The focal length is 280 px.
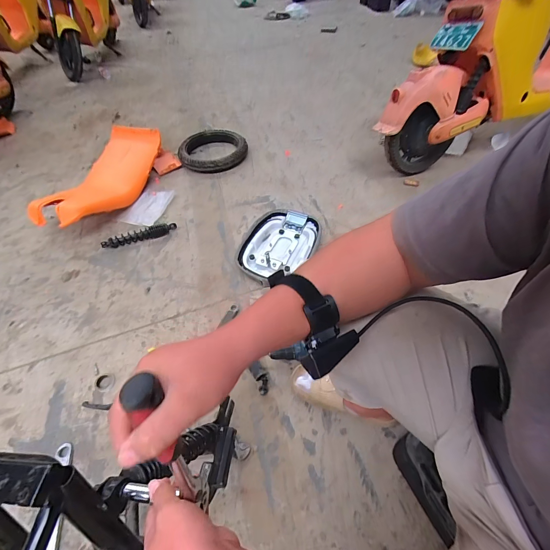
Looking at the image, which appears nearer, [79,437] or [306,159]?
[79,437]

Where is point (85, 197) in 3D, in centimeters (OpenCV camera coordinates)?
(-71.9, -29.7, 108.1)

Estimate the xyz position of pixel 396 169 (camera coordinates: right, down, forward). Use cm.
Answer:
(56.4, -49.2, 132.2)

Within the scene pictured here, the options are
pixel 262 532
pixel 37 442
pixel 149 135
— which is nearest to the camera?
pixel 262 532

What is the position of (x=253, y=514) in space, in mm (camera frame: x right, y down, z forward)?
(-47, 516, 613)

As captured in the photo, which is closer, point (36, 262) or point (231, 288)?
point (231, 288)

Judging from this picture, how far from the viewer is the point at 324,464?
2.184 feet

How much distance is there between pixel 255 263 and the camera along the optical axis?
1026mm

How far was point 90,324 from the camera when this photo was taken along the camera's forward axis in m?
0.914

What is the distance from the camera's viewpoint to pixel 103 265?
107.1 centimetres

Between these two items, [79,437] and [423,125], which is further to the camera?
[423,125]

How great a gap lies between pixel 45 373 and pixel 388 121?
58.79 inches

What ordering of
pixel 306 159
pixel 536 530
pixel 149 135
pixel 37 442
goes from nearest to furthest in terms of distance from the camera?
pixel 536 530
pixel 37 442
pixel 149 135
pixel 306 159

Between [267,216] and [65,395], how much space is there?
0.865 meters

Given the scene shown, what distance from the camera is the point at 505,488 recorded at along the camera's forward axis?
0.301 m

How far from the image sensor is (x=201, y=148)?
61.43 inches

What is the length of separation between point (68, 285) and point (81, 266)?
0.083m

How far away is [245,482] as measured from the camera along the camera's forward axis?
650 mm

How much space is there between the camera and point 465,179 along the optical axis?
28.8 cm

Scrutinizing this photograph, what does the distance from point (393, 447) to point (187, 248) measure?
91.9 cm

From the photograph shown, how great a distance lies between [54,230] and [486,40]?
5.909 ft

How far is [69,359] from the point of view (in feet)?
2.785

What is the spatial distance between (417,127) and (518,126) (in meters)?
0.788
